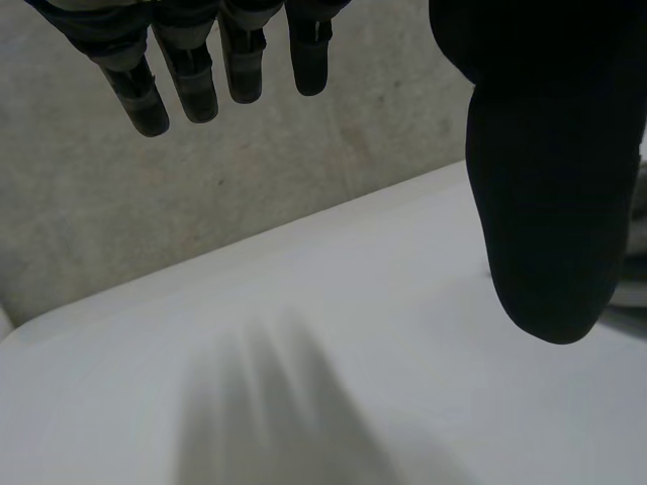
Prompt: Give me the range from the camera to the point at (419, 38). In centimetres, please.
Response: 69.1

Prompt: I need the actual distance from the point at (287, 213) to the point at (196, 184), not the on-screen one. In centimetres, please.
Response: 15.5

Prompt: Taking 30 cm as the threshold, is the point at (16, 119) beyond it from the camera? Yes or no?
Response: yes

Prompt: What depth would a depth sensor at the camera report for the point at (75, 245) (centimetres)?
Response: 59.3

